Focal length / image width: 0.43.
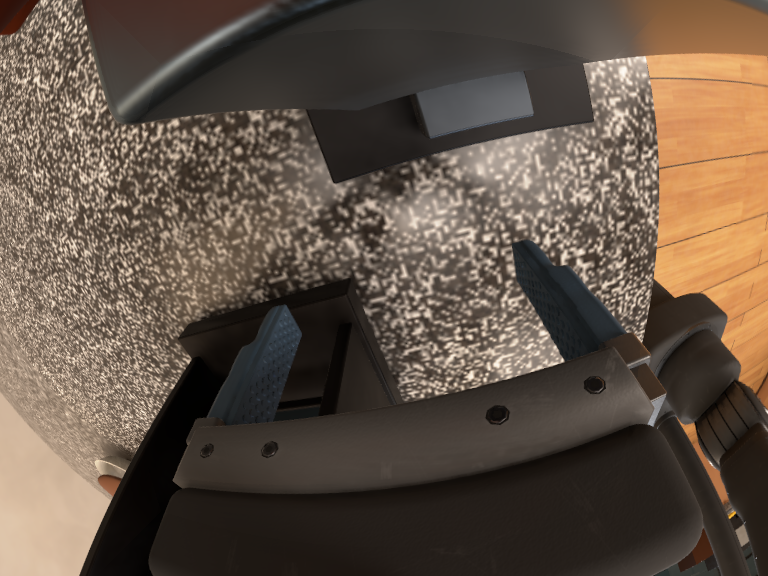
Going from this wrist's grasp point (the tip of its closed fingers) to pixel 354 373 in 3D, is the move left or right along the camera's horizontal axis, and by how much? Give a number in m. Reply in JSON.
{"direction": "left", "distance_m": 0.029}

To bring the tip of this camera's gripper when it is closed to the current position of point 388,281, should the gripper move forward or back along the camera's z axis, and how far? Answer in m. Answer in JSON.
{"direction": "forward", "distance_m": 0.121}

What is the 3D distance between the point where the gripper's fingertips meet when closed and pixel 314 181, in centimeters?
12.8

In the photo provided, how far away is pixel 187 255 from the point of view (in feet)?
0.880

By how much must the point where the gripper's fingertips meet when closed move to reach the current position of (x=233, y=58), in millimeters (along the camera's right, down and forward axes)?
(-16, -16, -139)

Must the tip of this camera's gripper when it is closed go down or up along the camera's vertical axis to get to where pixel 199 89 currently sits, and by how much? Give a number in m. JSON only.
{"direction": "up", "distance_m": 0.016}

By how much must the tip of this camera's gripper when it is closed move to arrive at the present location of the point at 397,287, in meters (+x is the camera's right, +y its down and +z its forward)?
(0.004, -0.002, 0.123)

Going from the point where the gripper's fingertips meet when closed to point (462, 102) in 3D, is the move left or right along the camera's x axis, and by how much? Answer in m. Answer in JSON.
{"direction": "right", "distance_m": 0.032}

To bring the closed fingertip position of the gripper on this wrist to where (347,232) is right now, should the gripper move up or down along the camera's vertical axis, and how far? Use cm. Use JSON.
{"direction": "up", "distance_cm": 4.5}

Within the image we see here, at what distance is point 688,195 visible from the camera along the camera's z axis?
1034 millimetres

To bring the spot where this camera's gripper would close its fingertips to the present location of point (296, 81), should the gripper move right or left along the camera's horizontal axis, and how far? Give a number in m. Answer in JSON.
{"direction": "left", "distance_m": 0.017}

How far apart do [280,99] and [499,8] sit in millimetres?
29

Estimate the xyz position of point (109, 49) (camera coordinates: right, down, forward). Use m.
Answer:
(-0.018, -0.016, 0.012)

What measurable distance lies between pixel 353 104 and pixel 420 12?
0.087 metres

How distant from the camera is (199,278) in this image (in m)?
0.280

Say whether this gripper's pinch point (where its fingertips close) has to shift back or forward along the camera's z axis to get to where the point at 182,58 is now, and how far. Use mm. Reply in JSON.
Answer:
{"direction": "back", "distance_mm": 141}

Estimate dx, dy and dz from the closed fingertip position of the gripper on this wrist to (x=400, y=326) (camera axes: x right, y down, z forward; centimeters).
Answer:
(0.8, 3.3, 14.4)

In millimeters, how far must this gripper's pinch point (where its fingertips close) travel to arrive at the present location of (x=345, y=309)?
110

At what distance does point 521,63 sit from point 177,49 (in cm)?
10.5

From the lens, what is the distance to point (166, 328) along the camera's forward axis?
31.5cm
